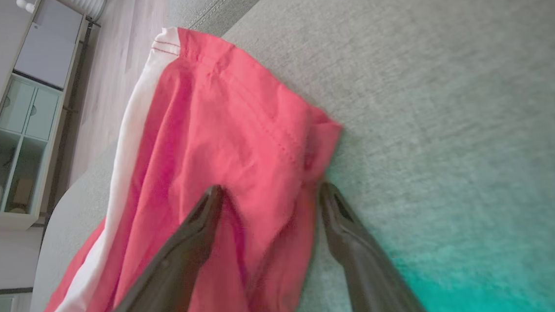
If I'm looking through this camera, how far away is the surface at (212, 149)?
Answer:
115 mm or so.
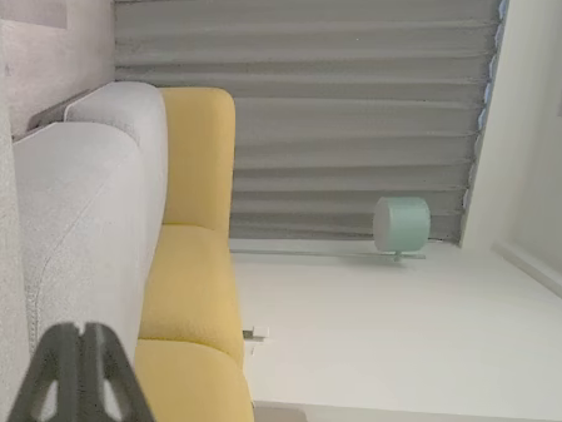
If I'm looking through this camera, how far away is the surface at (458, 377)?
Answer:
2375 mm or so.
